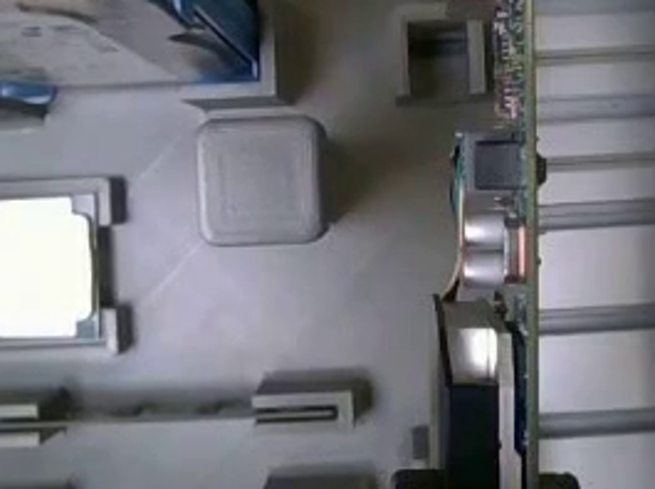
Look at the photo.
Prompt: How much distance separates the camera from pixel (226,475)?
(A) 14.6 inches
(B) 8.7 inches
Response: A

Prompt: the camera and pixel (332,374) more than 7 inches apart?
(A) No
(B) Yes
Response: B

Prompt: Camera distance of pixel (33,137)?
(A) 14.5 inches
(B) 10.2 inches
Response: A

Prompt: What's the distance from my viewpoint to pixel (367,334)?
(A) 24.7 inches
(B) 42.5 inches
(C) 14.3 inches
Response: C

Prompt: Estimate the true distance between pixel (332,374) and pixel (349,307).
(A) 1.0 inches
(B) 1.6 inches
Response: A

Prompt: how far between pixel (270,253) and pixel (33,137)
(A) 2.3 inches
(B) 3.8 inches
(C) 6.3 inches
Response: B

Prompt: Please tell me the depth of pixel (349,307) as seen from the camera.
(A) 14.3 inches
(B) 7.6 inches
Response: A

